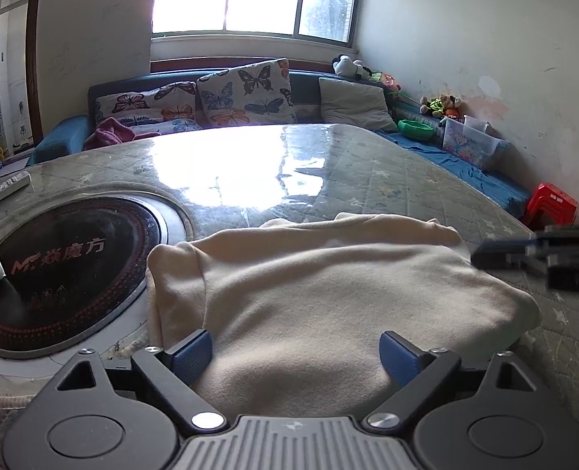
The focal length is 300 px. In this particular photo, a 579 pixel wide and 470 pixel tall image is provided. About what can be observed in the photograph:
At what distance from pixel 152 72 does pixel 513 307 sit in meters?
2.304

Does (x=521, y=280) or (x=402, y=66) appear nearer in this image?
(x=521, y=280)

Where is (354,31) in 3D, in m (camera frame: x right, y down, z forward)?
(0.684, -2.258, 2.698)

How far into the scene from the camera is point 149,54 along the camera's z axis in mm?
1521

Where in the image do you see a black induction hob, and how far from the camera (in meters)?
(63, 268), 0.216 meters

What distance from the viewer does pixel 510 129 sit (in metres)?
1.601

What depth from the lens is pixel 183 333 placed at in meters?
0.154

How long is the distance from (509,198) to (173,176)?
5.475 feet

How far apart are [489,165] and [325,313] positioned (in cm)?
205.1

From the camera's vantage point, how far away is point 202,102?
1648 millimetres

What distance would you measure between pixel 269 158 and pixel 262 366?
0.361 m

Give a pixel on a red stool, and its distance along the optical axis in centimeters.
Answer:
[552, 203], 120.1 centimeters

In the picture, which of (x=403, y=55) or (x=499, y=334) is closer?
(x=499, y=334)

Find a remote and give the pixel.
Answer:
(7, 185)

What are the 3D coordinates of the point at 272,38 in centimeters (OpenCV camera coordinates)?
(-16.3, -182.6, 234.6)

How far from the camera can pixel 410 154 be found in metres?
0.573

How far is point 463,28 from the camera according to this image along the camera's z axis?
164.8 centimetres

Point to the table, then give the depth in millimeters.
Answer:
(376, 171), 453 millimeters

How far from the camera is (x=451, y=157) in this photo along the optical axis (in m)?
1.775

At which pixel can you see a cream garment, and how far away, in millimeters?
(335, 292), 187 millimeters

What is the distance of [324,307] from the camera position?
176mm

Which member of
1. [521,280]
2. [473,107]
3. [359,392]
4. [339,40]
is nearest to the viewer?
[359,392]

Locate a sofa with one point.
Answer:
(306, 97)
